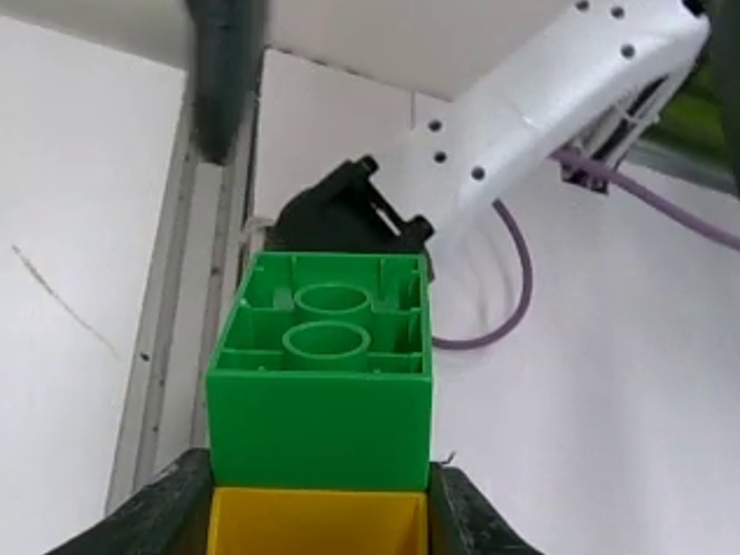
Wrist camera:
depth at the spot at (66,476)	0.496 metres
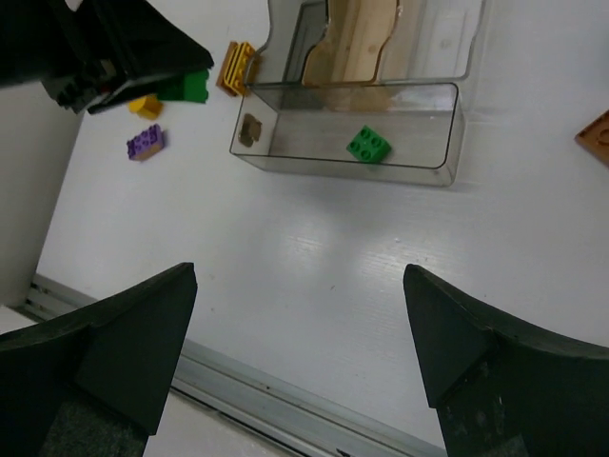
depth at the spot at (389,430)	0.343 metres
